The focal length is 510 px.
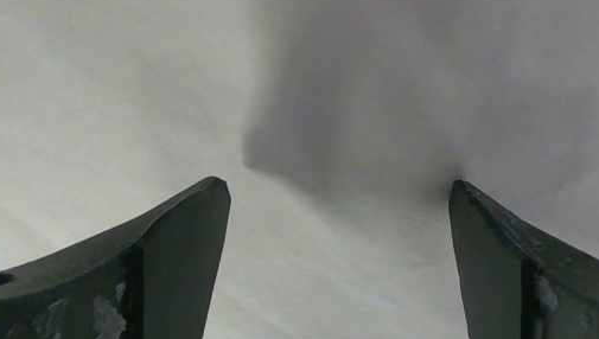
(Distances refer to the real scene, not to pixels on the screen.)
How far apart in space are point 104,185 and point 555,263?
15.8cm

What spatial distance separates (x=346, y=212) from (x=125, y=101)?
0.258 feet

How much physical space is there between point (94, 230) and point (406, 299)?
12.2 cm

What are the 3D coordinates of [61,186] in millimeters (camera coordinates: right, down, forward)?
(-87, 6, 201)

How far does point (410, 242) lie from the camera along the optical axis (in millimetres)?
165

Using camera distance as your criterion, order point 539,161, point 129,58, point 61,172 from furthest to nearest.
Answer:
point 61,172
point 129,58
point 539,161

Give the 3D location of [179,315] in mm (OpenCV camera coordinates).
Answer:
(-25, 31, 115)

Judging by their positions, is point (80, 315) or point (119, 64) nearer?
point (80, 315)

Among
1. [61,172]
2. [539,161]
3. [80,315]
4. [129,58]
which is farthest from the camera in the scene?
[61,172]

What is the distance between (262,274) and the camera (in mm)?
196

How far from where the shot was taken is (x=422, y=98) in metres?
0.14

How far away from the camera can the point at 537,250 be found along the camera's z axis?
88mm

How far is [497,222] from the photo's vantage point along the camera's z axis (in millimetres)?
103

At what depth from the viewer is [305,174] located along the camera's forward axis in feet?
0.53

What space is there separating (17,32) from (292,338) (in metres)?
0.15

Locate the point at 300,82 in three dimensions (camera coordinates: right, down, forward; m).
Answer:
(0.001, -0.025, 0.144)

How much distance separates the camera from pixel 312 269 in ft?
0.61

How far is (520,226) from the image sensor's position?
0.10 m

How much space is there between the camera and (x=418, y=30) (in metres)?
0.12

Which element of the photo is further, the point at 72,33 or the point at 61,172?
the point at 61,172

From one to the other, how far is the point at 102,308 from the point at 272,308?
0.427ft

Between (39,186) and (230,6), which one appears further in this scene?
(39,186)

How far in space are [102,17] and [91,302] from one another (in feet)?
0.33
